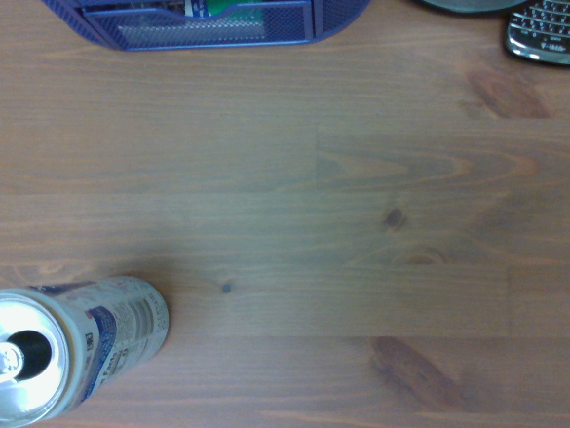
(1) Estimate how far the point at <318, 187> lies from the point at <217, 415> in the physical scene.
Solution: 15.5 cm
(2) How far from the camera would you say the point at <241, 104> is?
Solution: 37.6 cm
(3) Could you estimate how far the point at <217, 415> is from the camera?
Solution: 36.9 cm
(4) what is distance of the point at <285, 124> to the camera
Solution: 37.3 cm
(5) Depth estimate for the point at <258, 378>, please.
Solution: 36.9 cm
